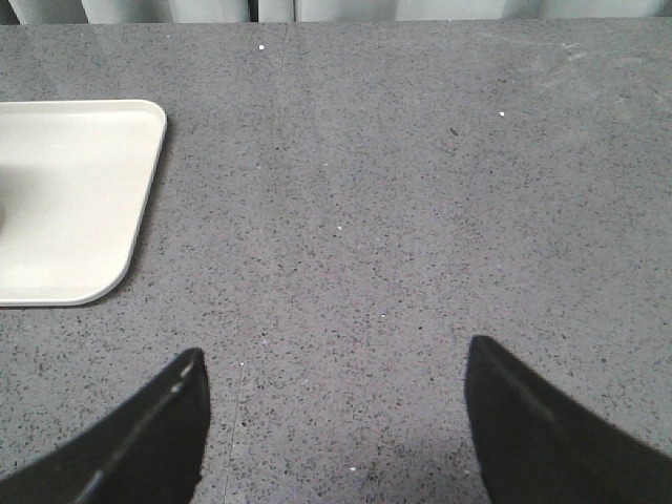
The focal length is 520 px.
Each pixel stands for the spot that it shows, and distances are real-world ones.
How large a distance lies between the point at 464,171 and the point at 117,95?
34.8cm

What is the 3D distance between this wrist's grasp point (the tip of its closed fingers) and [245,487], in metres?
0.217

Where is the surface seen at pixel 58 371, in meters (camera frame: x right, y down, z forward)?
(-0.180, 0.086, 0.342)

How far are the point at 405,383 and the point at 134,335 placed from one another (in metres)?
0.186

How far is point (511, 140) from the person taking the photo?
18.45 inches

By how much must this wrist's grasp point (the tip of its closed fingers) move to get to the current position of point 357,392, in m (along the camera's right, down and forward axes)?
(0.013, 0.065, 0.212)

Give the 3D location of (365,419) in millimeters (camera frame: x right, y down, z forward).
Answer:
(20, 110, 318)

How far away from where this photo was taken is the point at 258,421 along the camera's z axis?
1.047 ft

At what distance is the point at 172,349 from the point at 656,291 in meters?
0.340

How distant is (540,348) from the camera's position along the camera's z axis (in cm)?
34.5

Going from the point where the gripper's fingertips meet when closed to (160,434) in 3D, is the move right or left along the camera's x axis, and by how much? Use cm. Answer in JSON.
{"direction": "left", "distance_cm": 3.1}

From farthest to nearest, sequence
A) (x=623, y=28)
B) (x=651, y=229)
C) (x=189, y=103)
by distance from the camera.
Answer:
(x=623, y=28)
(x=189, y=103)
(x=651, y=229)

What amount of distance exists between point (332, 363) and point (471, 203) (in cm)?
18.0

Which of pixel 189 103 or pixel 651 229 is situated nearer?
pixel 651 229

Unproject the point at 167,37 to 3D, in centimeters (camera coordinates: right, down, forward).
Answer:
(-18.5, -22.6, 58.2)

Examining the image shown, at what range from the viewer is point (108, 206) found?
42.7cm

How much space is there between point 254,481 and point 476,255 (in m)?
0.219

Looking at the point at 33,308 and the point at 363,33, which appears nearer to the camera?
the point at 33,308

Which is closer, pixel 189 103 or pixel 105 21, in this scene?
pixel 189 103

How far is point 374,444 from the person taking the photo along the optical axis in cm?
30.9

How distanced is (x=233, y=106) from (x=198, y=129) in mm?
44

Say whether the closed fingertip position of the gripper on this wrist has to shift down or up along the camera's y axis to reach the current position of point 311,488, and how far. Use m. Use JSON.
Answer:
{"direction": "down", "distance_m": 0.109}

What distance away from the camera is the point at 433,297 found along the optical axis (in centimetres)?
37.0

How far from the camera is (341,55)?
55.6 cm

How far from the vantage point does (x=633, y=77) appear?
20.52 inches

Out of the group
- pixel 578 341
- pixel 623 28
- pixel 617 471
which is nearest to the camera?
pixel 617 471

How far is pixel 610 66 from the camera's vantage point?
0.533m
